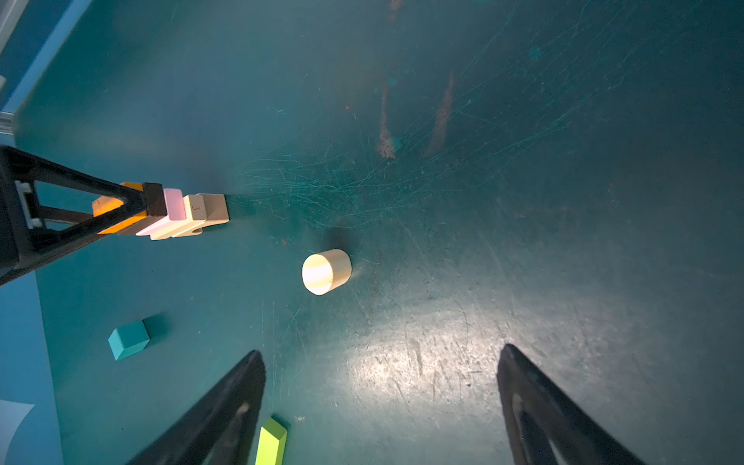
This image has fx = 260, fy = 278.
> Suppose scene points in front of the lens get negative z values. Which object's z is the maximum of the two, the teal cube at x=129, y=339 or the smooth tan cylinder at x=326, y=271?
the smooth tan cylinder
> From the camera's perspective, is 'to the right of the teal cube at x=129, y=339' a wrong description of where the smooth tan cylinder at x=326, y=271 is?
no
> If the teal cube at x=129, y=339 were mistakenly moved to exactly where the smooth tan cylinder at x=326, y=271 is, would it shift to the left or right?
right
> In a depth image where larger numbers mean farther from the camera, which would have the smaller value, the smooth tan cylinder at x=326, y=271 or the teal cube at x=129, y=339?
the smooth tan cylinder
